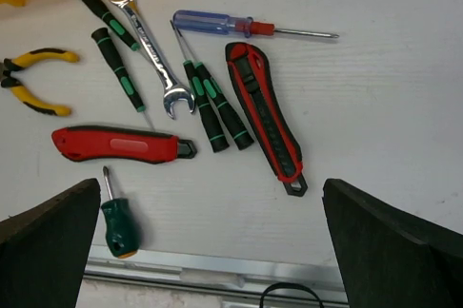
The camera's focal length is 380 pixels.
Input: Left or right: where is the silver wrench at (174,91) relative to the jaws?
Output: left
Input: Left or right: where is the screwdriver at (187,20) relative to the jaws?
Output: left
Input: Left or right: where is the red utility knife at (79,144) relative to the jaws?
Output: left
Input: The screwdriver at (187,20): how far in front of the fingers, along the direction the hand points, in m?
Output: 0.250
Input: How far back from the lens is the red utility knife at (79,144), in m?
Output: 0.396
